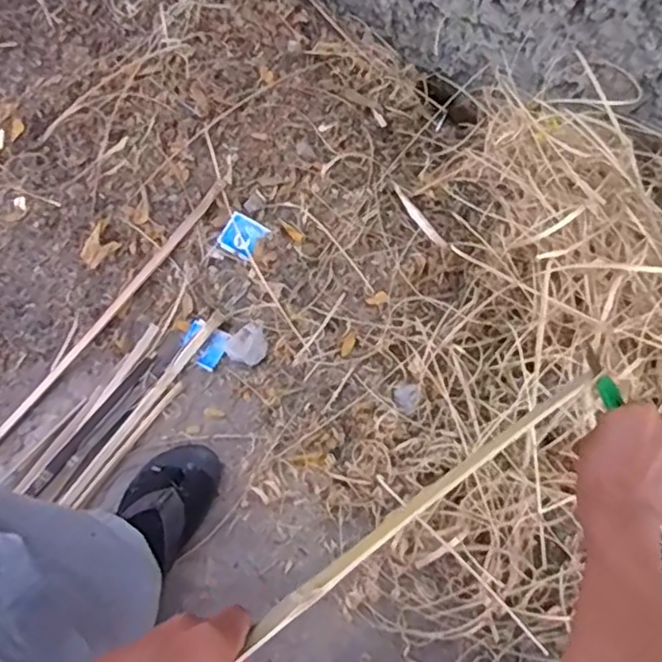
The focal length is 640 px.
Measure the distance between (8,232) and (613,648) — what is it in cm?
95.5

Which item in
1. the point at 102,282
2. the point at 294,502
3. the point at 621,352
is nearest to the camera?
the point at 621,352

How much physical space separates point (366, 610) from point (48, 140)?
0.835m

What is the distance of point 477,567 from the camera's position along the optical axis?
2.534ft

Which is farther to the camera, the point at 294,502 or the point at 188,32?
the point at 188,32

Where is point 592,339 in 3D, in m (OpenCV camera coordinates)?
(0.312, 0.010, 0.745)

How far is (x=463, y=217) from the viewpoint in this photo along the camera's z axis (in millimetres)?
948

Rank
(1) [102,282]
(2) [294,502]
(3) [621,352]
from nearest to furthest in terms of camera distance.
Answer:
(3) [621,352] → (2) [294,502] → (1) [102,282]

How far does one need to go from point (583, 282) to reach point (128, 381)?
620 millimetres

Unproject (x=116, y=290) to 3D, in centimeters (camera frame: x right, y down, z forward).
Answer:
(-31.7, -6.0, 95.2)

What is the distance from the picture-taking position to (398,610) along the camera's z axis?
771 millimetres

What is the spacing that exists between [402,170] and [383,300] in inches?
8.46

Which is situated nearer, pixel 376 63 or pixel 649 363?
pixel 649 363

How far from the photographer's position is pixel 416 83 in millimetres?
1025

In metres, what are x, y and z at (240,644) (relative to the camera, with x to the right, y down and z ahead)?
(-0.050, 0.176, 0.364)

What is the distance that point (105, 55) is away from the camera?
3.377 ft

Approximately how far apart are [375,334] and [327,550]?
0.952 feet

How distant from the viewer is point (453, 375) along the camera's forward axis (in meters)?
0.859

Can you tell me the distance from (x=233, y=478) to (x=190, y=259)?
32.8cm

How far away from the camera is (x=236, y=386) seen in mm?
901

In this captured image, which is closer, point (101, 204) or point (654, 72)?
point (654, 72)

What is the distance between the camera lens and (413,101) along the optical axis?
1.014 metres

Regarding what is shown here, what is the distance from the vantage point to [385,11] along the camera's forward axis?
1.003 meters
